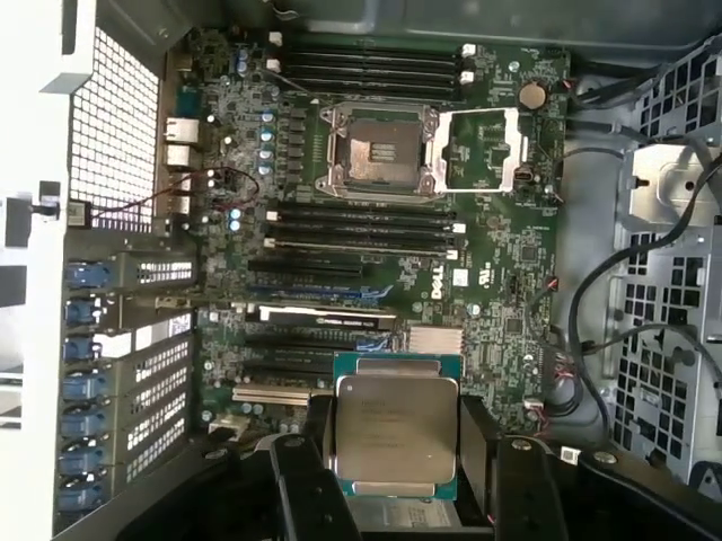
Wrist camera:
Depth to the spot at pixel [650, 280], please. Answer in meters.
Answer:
0.334 meters.
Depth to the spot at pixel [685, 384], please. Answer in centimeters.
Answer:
29.0 centimeters.
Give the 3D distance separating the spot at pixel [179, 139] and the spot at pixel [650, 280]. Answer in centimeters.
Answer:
36.6 centimeters.
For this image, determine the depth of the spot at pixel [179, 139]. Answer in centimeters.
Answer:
32.4 centimeters.
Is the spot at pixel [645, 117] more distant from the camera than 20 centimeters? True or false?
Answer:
True.
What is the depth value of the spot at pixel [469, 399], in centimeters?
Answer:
15.5 centimeters.
